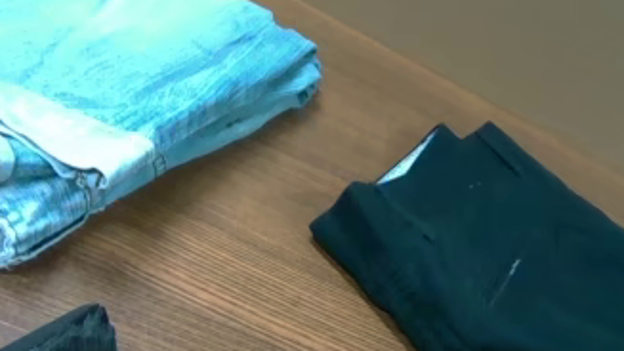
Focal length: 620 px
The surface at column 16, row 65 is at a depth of 36 cm.
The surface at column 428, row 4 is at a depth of 58 cm.
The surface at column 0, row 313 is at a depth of 27 cm.
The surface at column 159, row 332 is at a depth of 29 cm.
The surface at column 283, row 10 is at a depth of 58 cm.
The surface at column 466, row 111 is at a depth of 58 cm.
